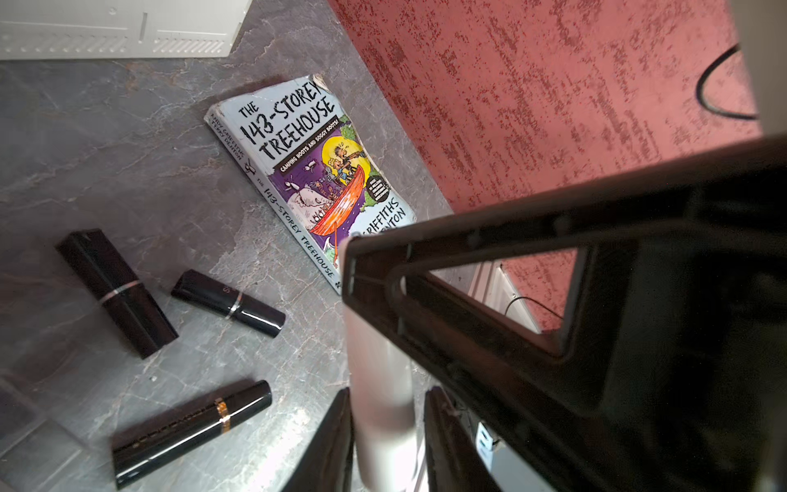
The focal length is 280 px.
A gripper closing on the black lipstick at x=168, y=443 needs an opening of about 0.018 m.
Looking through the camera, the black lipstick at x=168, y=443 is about 0.151 m away.
